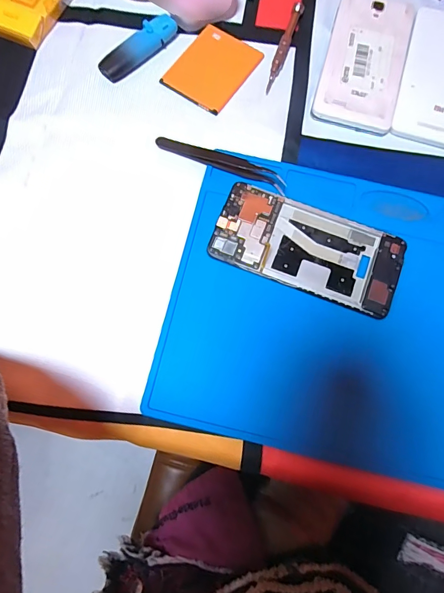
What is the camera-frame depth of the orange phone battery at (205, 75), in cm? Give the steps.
Edge pixels: (237, 38), (187, 99)
Actual size across the line of sight ≈ 7.3 cm
Size in the image = sqrt((237 - 187)^2 + (99 - 38)^2) = 79 px
Focal length ≈ 390 px
Distance = focal length * actual size / size in the image = 390 * 7.3 / 79 = 36.0 cm
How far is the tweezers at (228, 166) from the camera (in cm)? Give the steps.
Edge pixels: (157, 137), (286, 186)
Actual size across the line of sight ≈ 11.6 cm
Size in the image = sqrt((286 - 157)^2 + (186 - 137)^2) = 138 px
Distance = focal length * actual size / size in the image = 390 * 11.6 / 138 = 32.8 cm
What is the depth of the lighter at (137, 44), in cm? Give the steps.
Edge pixels: (105, 77), (171, 17)
Actual size across the line of sight ≈ 8.2 cm
Size in the image = sqrt((171 - 105)^2 + (77 - 17)^2) = 89 px
Distance = focal length * actual size / size in the image = 390 * 8.2 / 89 = 35.9 cm
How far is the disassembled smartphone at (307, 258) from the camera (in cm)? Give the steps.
Edge pixels: (218, 216), (397, 281)
Actual size across the line of sight ≈ 15.4 cm
Size in the image = sqrt((397 - 218)^2 + (281 - 216)^2) = 190 px
Distance = focal length * actual size / size in the image = 390 * 15.4 / 190 = 31.6 cm
